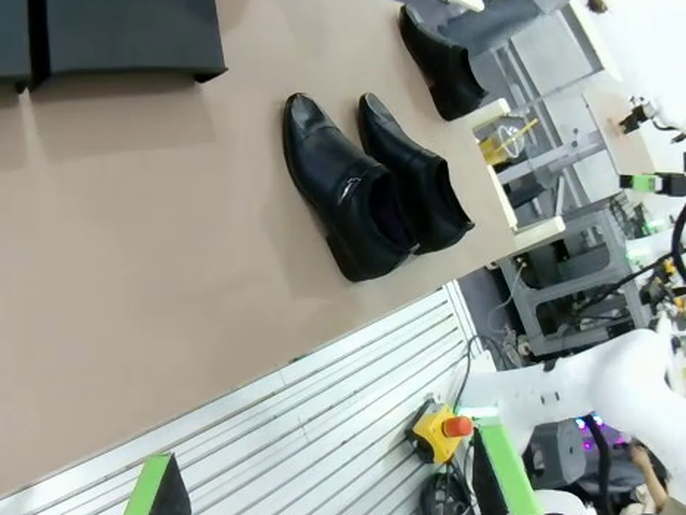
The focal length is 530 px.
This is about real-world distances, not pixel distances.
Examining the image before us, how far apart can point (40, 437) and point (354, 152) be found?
499 mm

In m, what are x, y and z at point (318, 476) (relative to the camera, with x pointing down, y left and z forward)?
(0.320, 0.034, 0.737)

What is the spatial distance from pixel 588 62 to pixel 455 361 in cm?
329.2

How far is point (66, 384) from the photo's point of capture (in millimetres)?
417

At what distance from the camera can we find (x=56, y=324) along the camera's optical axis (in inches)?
16.80

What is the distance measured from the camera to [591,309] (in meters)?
2.678

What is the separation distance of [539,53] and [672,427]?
3.641m

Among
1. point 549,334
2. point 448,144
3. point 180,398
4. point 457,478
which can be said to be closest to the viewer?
point 180,398

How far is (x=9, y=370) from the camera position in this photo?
38.4cm

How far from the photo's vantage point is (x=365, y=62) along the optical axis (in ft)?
2.969

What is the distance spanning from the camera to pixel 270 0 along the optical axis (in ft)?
2.548

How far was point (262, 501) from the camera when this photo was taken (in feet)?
2.166

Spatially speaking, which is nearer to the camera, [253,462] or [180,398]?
[180,398]

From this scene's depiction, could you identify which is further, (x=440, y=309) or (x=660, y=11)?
(x=660, y=11)

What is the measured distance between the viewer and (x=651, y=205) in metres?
2.878

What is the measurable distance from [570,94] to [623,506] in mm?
2833

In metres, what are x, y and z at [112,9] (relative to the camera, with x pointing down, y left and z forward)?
(-0.259, 0.231, 0.472)

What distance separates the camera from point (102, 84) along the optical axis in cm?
52.8

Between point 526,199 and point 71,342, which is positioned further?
point 526,199

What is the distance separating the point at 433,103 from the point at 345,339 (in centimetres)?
50.9

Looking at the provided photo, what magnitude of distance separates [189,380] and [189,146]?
0.266m

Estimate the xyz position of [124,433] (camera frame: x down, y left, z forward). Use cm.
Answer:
(15.8, 19.9, 43.9)

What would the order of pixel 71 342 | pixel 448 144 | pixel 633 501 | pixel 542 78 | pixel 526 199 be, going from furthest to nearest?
1. pixel 542 78
2. pixel 526 199
3. pixel 633 501
4. pixel 448 144
5. pixel 71 342
